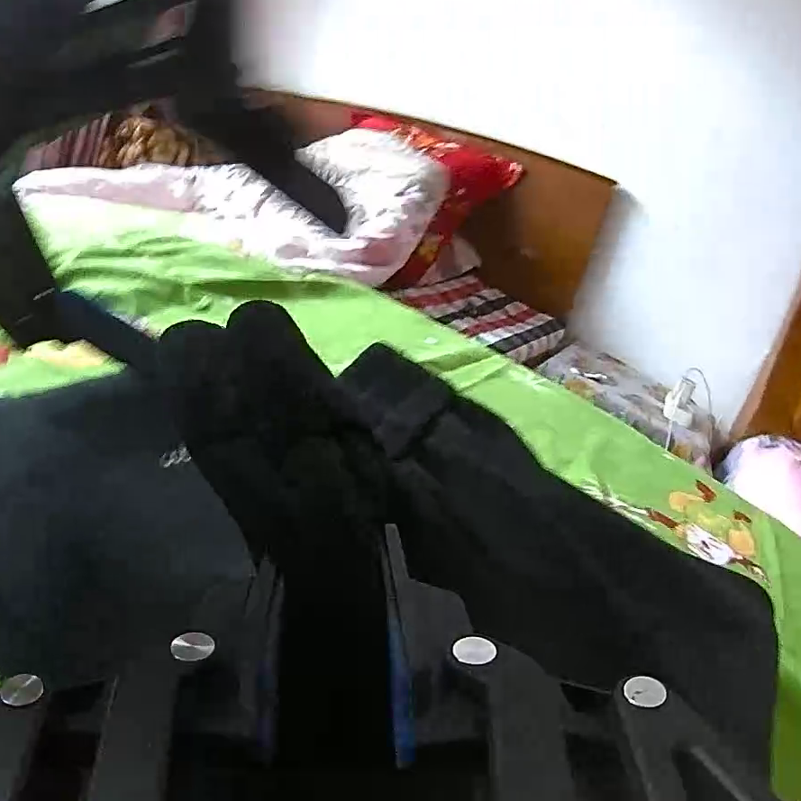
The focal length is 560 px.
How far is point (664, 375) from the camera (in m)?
1.416
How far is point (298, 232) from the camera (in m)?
1.227
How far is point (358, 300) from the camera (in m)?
0.602
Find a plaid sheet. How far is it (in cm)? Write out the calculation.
Position in the image: (481, 312)
Opposite edges: (430, 284), (558, 348)
Size in pixels = √((558 − 430)² + (348 − 284)²) = 143 px
Physical size ≈ 38.5 cm
Depth = focal length × physical size / size in pixels = 560 × 38.5 / 143 = 150.8 cm
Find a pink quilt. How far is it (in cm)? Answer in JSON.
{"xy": [777, 486], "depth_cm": 81.7}
